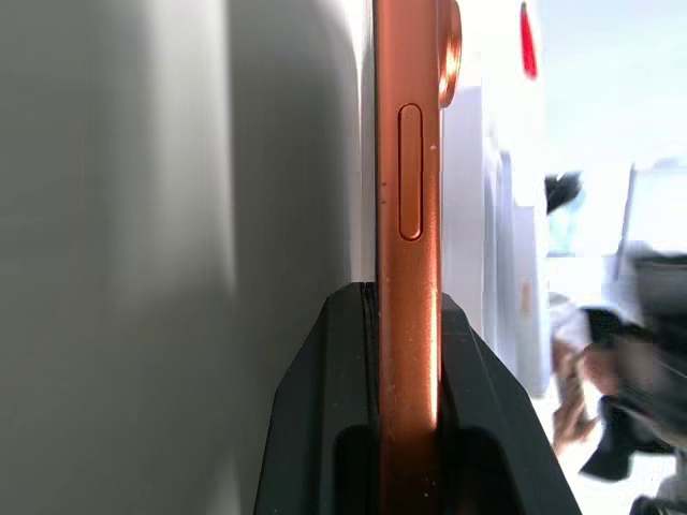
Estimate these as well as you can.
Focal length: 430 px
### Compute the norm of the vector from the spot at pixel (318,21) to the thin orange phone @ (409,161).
It's about 0.076 meters.

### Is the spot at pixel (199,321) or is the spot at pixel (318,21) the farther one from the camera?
The spot at pixel (318,21), I'd say.

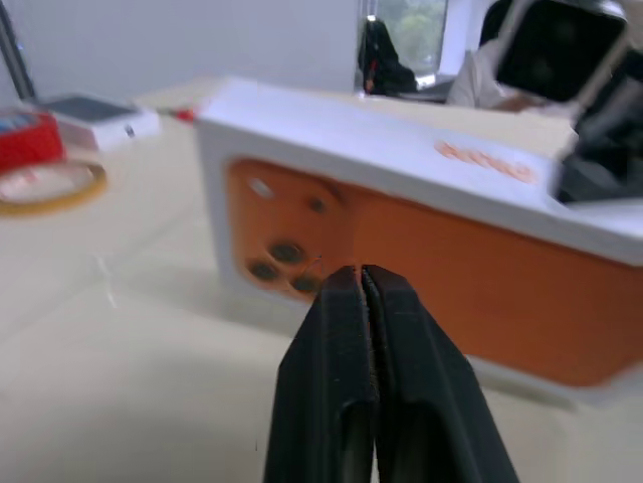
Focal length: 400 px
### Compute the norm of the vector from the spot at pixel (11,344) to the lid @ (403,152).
It's about 0.227 meters.

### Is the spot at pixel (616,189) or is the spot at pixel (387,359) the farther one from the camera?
The spot at pixel (616,189), I'd say.

